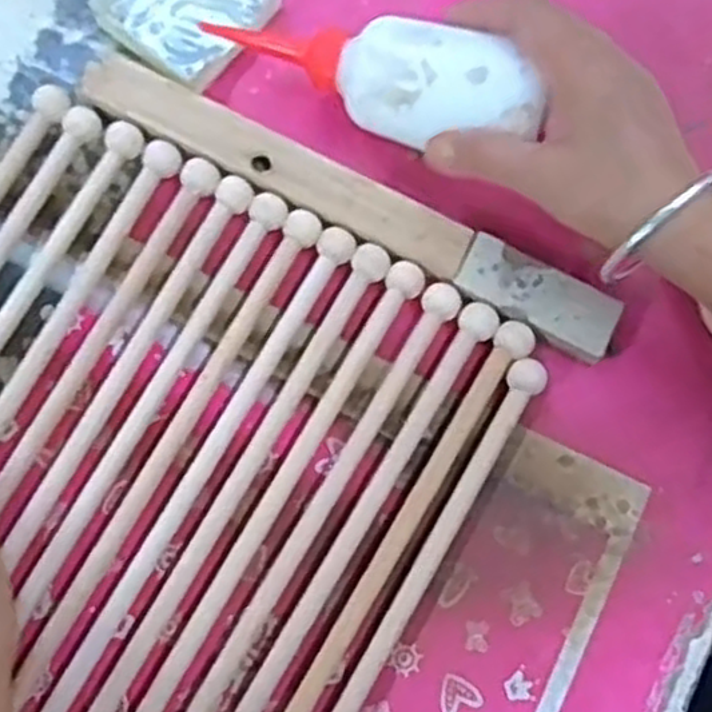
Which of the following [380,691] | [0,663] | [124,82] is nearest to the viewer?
[0,663]

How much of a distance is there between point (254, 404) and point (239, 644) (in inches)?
4.54

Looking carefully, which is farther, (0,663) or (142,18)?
(142,18)

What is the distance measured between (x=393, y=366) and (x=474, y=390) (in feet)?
0.138

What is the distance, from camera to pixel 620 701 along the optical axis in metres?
0.424

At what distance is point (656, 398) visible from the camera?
458mm

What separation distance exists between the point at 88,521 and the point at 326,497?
0.114m

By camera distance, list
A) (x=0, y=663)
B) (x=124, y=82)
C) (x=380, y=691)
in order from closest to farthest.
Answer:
(x=0, y=663) < (x=380, y=691) < (x=124, y=82)

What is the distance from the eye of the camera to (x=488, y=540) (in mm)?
439

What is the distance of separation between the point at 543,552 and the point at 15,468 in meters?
0.258

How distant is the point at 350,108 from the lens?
0.466 m

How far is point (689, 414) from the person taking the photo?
455 millimetres

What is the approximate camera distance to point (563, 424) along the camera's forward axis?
45.6 cm

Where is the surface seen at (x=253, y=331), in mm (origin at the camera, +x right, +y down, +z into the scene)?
(-51, -12, 458)

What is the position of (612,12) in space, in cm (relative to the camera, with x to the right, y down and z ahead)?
(14.1, -18.8, 51.2)

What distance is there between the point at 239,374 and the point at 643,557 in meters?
0.217

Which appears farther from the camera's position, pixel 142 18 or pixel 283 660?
pixel 142 18

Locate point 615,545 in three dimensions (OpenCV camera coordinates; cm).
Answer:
(12.6, 9.2, 44.0)

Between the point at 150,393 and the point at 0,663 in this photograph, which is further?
the point at 150,393

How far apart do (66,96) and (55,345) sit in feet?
0.418

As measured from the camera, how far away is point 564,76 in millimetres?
411

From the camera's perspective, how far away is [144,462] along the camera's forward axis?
0.443 meters

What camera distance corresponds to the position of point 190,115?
0.466m
